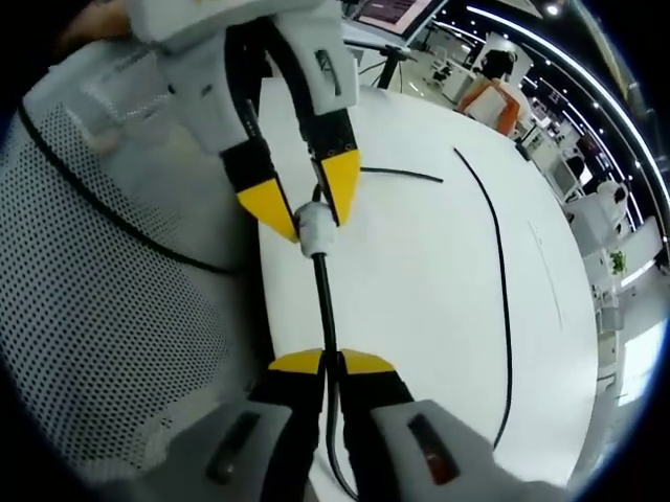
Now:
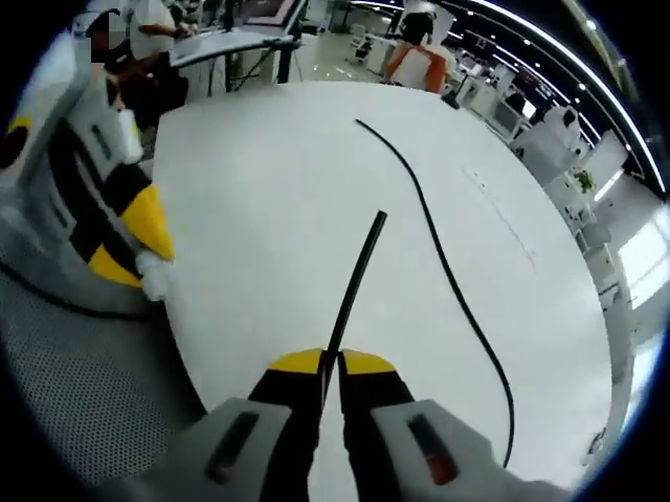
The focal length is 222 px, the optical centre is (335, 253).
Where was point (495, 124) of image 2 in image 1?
[552, 182]
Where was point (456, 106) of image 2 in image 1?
[527, 158]
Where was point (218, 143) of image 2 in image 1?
hidden
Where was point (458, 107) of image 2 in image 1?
[528, 159]
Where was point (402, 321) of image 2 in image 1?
[472, 338]
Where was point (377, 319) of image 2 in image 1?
[457, 330]
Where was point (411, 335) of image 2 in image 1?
[476, 351]
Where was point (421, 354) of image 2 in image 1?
[478, 369]
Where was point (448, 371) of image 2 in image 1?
[491, 390]
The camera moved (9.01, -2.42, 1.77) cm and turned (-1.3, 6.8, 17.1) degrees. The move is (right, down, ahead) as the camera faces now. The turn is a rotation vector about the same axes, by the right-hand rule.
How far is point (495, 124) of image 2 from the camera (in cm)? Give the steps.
In image 1: (552, 182)
Lens distortion: too large to triangulate
Depth ≈ 162.9 cm
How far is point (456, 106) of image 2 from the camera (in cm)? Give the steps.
In image 1: (527, 158)
Lens distortion: too large to triangulate
Depth ≈ 69.4 cm
